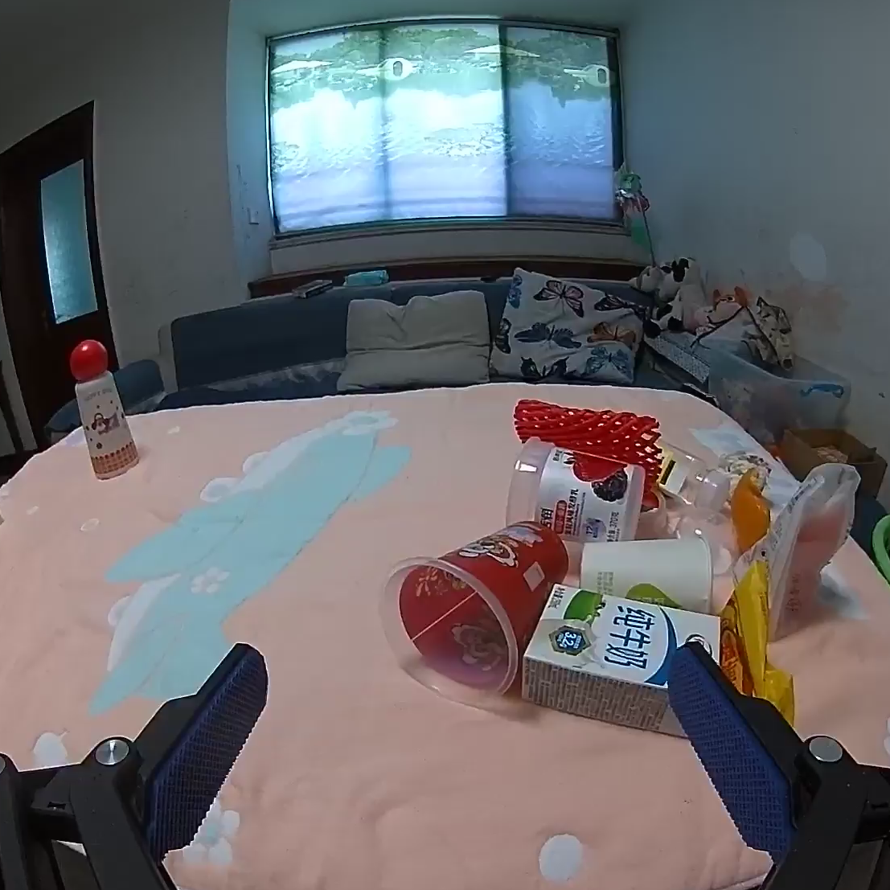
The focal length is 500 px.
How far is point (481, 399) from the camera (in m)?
0.73
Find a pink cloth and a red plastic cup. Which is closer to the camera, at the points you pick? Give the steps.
Pink cloth: pixel (376, 805), depth ≈ 21.9 cm
Red plastic cup: pixel (461, 616), depth ≈ 32.4 cm
Comparison: 21.9 < 32.4
Closer to the camera: pink cloth
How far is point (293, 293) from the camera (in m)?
1.99
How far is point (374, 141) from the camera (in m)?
2.23
